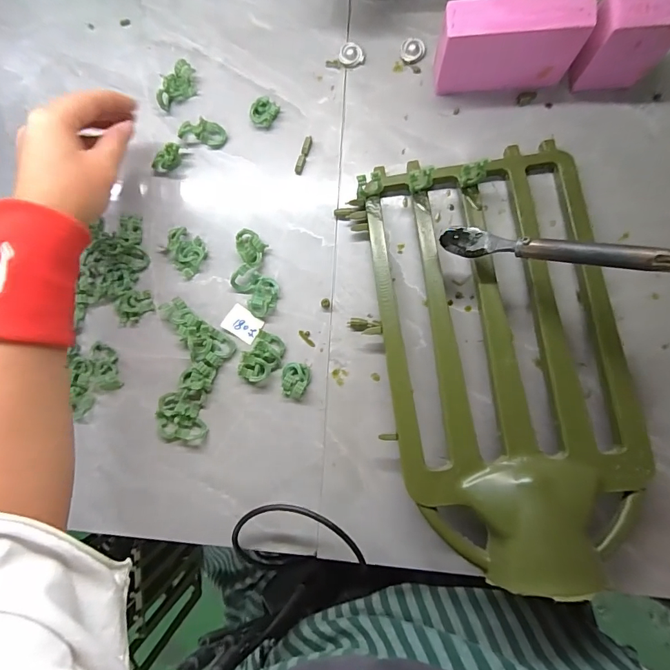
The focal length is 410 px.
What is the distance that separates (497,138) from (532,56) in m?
0.063

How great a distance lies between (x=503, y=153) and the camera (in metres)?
0.374

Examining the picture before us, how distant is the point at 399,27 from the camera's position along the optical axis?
39.8 cm

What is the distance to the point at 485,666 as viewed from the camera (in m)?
0.254

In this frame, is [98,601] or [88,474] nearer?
[98,601]

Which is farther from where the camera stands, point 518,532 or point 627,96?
point 627,96

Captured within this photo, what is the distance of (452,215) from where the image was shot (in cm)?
37.4

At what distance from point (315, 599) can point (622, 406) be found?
1.066ft

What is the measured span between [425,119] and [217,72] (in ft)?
0.693

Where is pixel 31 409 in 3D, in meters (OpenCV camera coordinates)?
(-0.201, 0.049, 0.265)

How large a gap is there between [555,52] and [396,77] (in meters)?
0.132

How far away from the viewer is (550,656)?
309 mm

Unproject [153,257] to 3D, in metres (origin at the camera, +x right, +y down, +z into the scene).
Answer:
(-0.175, -0.075, 0.389)

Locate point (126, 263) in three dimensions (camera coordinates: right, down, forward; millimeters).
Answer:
(-200, -69, 386)

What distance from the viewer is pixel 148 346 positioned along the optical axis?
1.258 ft

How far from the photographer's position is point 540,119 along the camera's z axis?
0.376 meters

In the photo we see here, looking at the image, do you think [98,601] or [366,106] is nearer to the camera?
[98,601]

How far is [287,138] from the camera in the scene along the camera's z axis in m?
0.392

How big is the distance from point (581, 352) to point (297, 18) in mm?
414

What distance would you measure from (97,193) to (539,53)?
368mm

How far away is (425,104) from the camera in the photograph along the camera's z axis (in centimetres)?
38.6
